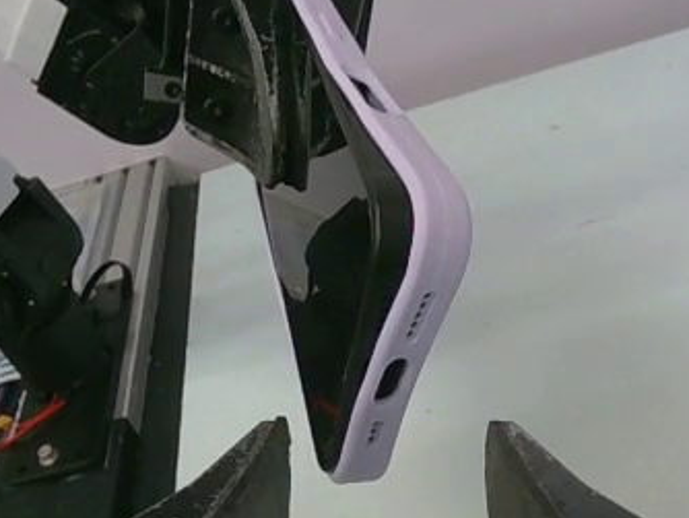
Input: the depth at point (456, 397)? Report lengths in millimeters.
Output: 483 millimeters.
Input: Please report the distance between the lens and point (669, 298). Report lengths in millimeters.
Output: 497 millimeters.
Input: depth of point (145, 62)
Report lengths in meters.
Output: 0.379 meters.
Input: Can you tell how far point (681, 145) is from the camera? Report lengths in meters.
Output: 0.621 meters.
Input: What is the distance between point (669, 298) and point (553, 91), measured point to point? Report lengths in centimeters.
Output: 30.1 centimeters.
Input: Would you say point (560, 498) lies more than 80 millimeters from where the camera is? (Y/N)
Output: Y.
